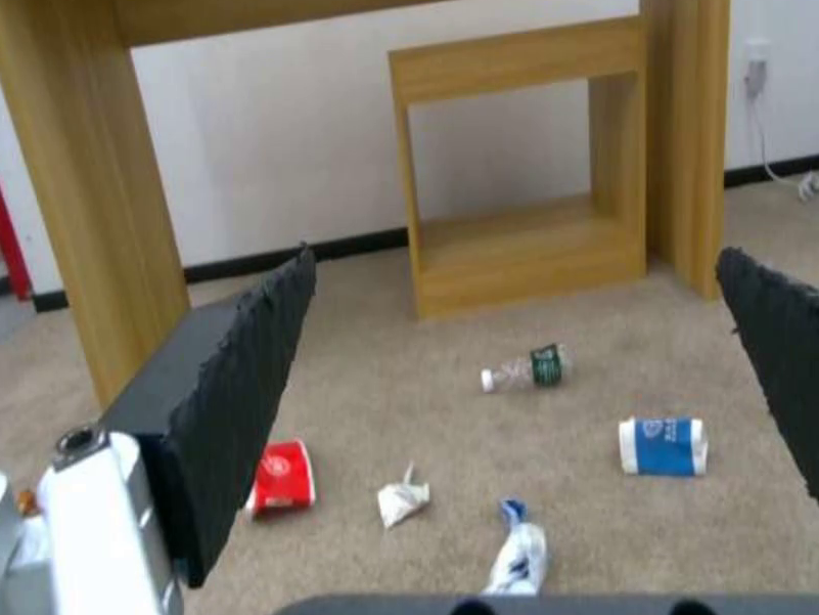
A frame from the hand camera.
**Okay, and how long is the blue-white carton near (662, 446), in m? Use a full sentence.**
Tip to tip, the blue-white carton near (662, 446) measures about 0.12 m.

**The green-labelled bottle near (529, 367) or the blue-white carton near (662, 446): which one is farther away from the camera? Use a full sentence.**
As for the green-labelled bottle near (529, 367) and the blue-white carton near (662, 446), the farther away is the green-labelled bottle.

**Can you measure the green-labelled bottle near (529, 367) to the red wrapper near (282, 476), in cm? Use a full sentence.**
The green-labelled bottle near (529, 367) and the red wrapper near (282, 476) are 44 cm apart.

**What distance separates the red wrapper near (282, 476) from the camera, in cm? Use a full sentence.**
In this image, the depth of the red wrapper near (282, 476) is roughly 75 cm.

